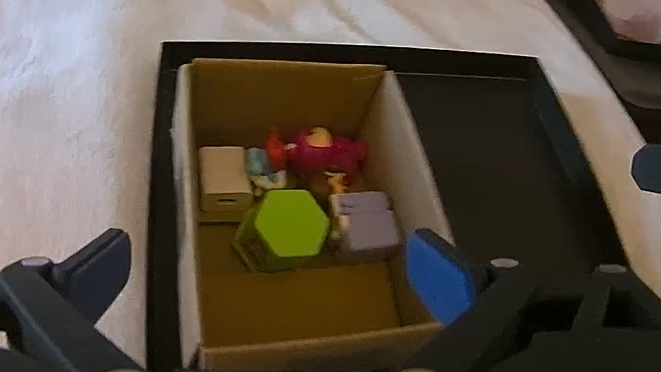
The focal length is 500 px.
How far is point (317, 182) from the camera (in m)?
0.375
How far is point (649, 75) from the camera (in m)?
0.633
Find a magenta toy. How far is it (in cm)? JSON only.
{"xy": [324, 149], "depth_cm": 38.3}
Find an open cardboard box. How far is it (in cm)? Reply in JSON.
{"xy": [209, 85], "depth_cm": 35.9}
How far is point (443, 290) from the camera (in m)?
0.108
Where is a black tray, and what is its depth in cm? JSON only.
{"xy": [499, 139], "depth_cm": 47.1}
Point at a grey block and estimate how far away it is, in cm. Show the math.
Position in the image: (368, 227)
Endpoints: (362, 192), (370, 261)
Size in pixels = sqrt((370 - 362)**2 + (261 - 192)**2) = 69 px
Physical size ~ 4.9 cm
Distance = focal length * physical size / size in pixels = 500 * 4.9 / 69 = 35.5 cm
